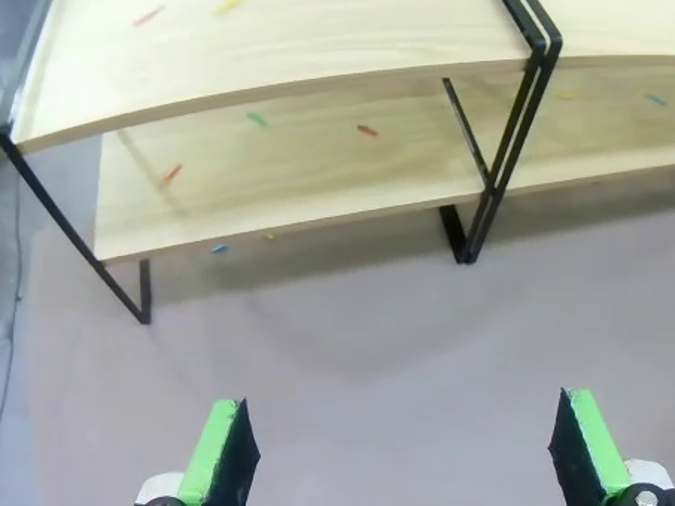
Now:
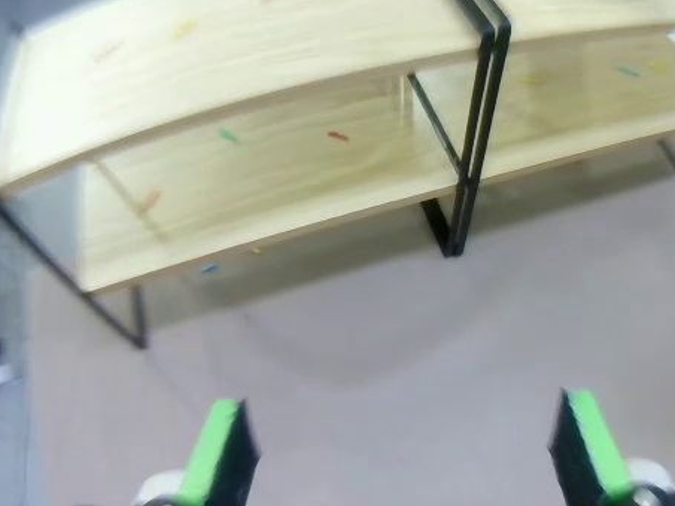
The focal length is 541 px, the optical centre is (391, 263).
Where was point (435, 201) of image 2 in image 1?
[454, 208]
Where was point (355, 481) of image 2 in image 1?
[348, 479]
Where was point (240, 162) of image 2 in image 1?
[266, 146]
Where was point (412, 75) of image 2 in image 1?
[447, 78]
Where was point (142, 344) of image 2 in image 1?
[145, 319]
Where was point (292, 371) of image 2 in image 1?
[295, 362]
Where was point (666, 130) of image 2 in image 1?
out of view
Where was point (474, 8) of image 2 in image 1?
[526, 20]
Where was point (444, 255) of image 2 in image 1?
[458, 261]
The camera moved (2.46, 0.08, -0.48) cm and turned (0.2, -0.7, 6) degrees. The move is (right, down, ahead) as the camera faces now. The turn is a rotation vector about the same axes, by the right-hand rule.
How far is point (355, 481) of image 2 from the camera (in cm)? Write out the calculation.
Match in image 1: (348, 479)
Lens distortion: too large to triangulate
Estimated depth ≈ 56.4 cm
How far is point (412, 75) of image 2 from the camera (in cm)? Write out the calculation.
Match in image 1: (447, 78)
Lens distortion: too large to triangulate
Estimated depth ≈ 61.2 cm
